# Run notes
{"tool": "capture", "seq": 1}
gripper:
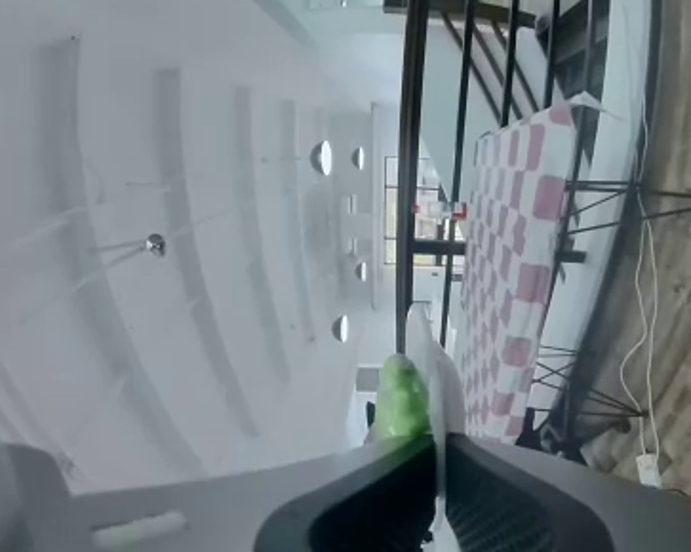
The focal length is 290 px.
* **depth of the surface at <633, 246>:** 85.7 cm
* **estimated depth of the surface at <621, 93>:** 84.1 cm
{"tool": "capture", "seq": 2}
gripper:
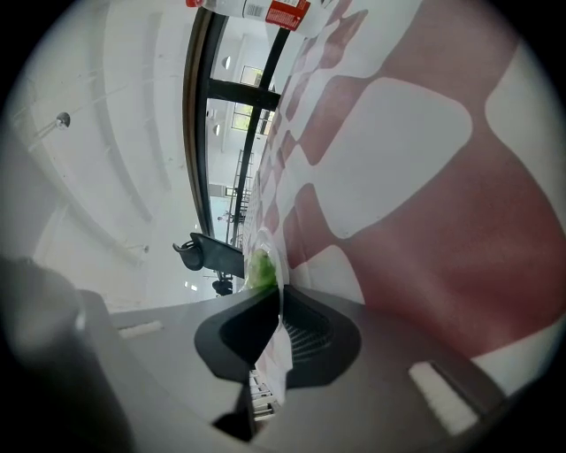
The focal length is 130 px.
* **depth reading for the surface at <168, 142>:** 307.8 cm
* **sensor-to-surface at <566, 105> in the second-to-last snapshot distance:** 37.0 cm
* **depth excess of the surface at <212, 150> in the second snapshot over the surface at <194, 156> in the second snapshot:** 450.7 cm
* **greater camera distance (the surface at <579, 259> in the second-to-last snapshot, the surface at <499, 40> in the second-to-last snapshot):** The surface at <499, 40> in the second-to-last snapshot
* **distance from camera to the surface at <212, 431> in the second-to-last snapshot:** 387.8 cm
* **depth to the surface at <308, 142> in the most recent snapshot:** 13.4 cm
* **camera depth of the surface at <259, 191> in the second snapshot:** 38.7 cm
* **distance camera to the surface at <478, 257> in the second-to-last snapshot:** 90.7 cm
